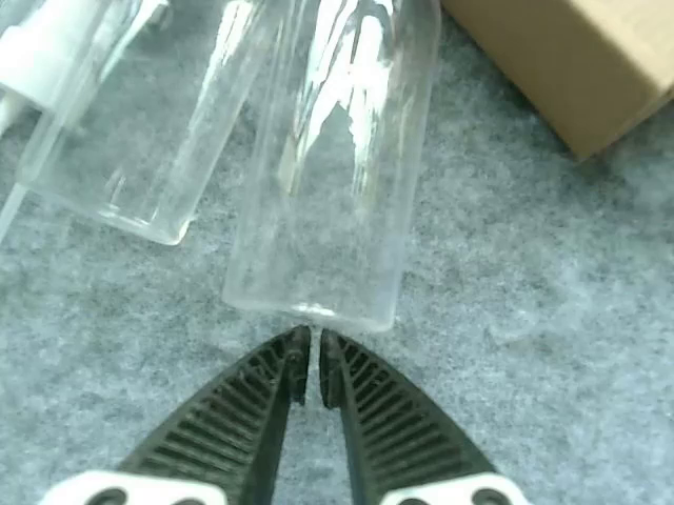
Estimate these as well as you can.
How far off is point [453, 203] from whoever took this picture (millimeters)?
139 mm from the camera.
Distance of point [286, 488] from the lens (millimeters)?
Estimated at 131 mm.
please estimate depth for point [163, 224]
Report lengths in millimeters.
Looks like 144 mm.
